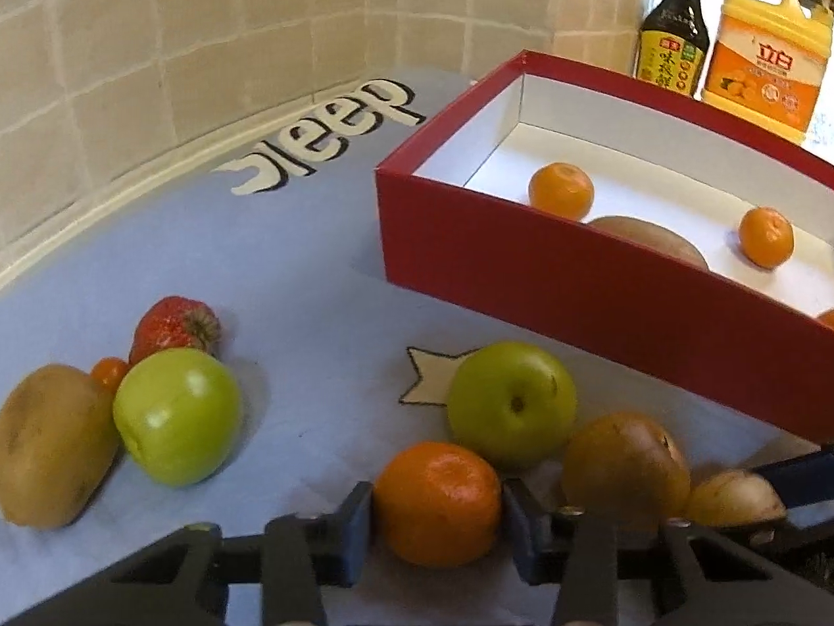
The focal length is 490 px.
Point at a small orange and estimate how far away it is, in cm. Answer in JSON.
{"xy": [439, 501], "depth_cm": 12.3}
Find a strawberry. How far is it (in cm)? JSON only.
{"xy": [174, 327], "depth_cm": 17.6}
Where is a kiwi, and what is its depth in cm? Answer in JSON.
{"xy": [46, 444], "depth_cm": 12.7}
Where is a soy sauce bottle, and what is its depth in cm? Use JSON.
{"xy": [674, 23], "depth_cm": 40.4}
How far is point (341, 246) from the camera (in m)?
0.26
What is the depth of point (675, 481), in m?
0.14
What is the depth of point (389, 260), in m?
0.23
